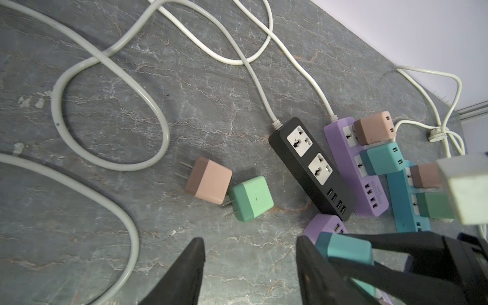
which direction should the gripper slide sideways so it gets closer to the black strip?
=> right
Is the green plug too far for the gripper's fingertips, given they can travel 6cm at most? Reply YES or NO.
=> YES
